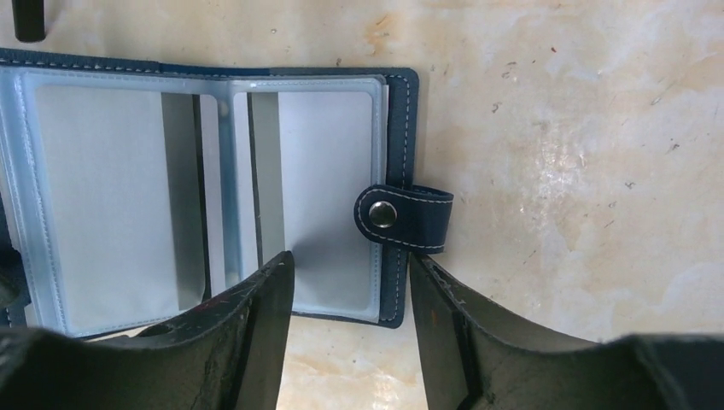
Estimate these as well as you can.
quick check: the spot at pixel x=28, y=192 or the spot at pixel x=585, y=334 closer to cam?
the spot at pixel x=28, y=192

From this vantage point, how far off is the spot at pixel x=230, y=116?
about 14.0cm

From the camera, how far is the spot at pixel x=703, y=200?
about 12.7cm

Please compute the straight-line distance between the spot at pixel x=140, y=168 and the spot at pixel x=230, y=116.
about 3.6cm

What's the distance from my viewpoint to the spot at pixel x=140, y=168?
about 12.6cm

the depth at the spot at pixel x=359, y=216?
about 12.9cm

